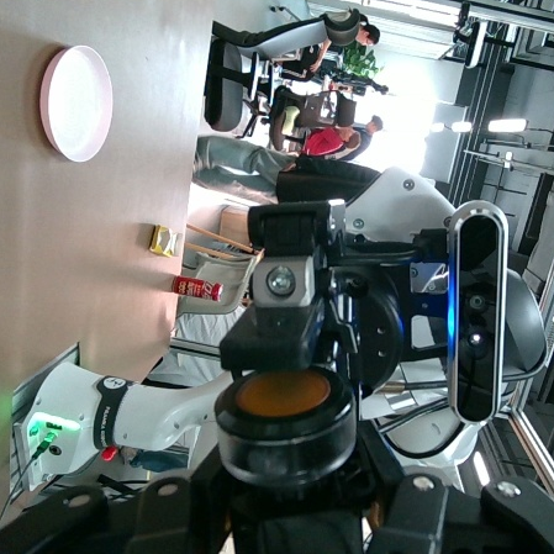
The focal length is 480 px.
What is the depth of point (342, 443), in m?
0.11
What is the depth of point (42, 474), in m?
0.85
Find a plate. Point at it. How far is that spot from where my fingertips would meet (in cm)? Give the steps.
Where the fingertips would meet: at (304, 443), depth ≈ 16.4 cm
Plate: at (77, 100), depth ≈ 77.1 cm
Ahead = object depth - fingertip depth = 77.1 - 16.4 = 60.7 cm
Right of the fingertips ≈ -40.8 cm
Down from the fingertips ≈ -32.7 cm
Total distance = sqrt(ahead^2 + right^2 + down^2) = sqrt(60.7^2 + (-40.8)^2 + (-32.7)^2) = 80.1 cm
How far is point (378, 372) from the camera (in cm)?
22.9
